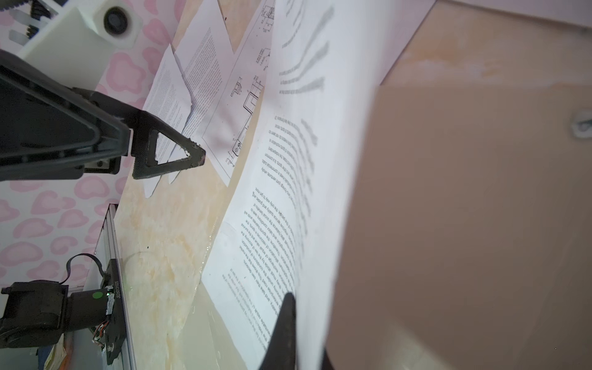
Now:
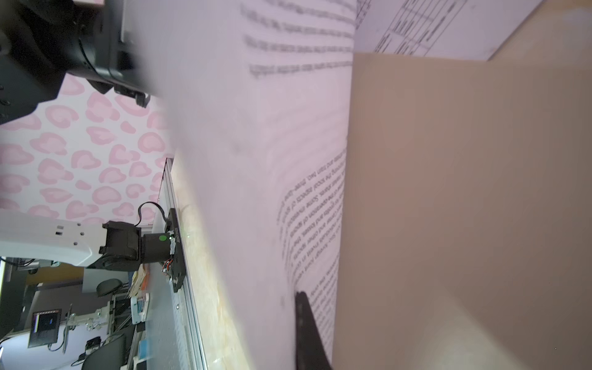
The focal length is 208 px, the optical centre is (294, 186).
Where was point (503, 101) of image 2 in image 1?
[396, 111]
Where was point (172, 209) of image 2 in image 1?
[113, 260]
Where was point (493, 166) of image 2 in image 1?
[397, 156]
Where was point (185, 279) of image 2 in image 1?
[124, 342]
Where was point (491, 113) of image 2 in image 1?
[390, 120]
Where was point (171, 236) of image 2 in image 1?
[109, 292]
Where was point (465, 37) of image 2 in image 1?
[367, 72]
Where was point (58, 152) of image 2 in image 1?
out of view
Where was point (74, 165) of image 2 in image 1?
out of view
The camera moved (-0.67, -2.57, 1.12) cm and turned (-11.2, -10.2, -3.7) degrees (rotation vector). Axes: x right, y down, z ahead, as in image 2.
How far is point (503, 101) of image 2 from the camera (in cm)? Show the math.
In image 1: (396, 111)
Lens distortion: small
Without the rotation = (396, 111) rotated by (11.2, 10.2, 3.7) degrees = (469, 58)
Disparity in y = 58 - 101 = -43 px
Pixels from centre = 58 - 186 = -128 px
Depth = (focal length * move down - pixels from centre * move ahead) / disparity = (208 * (-2.57) - (-128) * 1.12) / (-43) = (-534.56 - (-143.36)) / (-43) = -391.2 / (-43) = 9.1 cm
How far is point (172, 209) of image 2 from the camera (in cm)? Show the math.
In image 1: (113, 260)
Lens distortion: small
Without the rotation = (113, 260) rotated by (11.2, 10.2, 3.7) degrees = (173, 202)
Disparity in y = 202 - 209 = -7 px, too small to triangulate
Depth ≈ 55.5 cm
